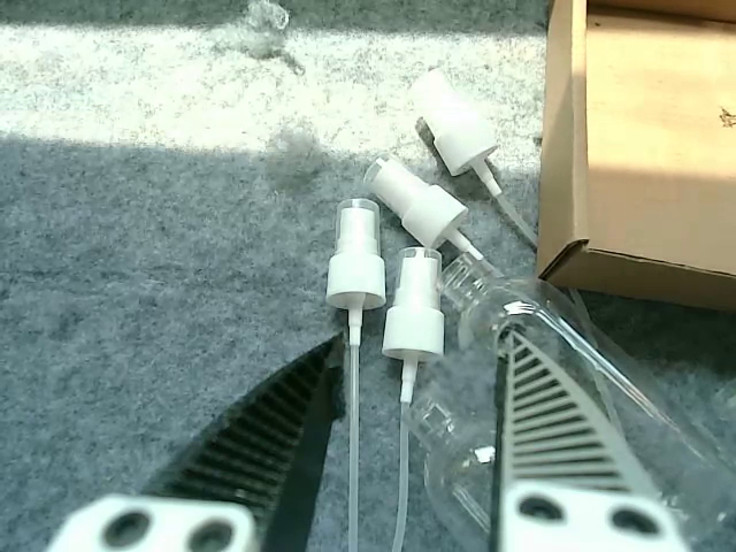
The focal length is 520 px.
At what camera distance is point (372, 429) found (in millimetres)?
195

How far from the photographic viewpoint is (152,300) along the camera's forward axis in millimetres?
213

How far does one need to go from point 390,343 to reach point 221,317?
71 mm

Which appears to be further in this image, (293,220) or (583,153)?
(293,220)

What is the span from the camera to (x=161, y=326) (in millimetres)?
209

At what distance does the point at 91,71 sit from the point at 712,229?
0.288m

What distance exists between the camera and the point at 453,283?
0.687ft

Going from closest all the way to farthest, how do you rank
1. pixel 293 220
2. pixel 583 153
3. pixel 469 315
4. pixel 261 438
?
pixel 261 438
pixel 583 153
pixel 469 315
pixel 293 220

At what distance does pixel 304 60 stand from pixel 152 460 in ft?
0.612

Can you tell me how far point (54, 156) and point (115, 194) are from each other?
3.7 centimetres

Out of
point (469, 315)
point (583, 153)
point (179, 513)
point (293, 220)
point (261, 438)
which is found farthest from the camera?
point (293, 220)

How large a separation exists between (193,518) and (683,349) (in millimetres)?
194

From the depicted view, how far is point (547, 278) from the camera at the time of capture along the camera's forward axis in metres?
0.200

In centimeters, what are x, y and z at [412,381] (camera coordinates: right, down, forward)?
(1.7, 3.9, 19.1)

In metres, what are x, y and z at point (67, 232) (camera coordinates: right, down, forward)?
(-0.128, -0.018, 0.223)

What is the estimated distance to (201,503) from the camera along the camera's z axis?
0.268 ft

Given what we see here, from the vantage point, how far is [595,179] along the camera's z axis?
0.728ft

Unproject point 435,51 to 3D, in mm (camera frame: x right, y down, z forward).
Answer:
(33, -107, 248)

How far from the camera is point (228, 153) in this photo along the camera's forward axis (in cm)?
23.4

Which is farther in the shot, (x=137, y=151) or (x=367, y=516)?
(x=137, y=151)

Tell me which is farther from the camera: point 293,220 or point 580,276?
point 293,220

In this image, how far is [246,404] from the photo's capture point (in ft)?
0.354

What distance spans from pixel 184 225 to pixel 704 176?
0.223 m
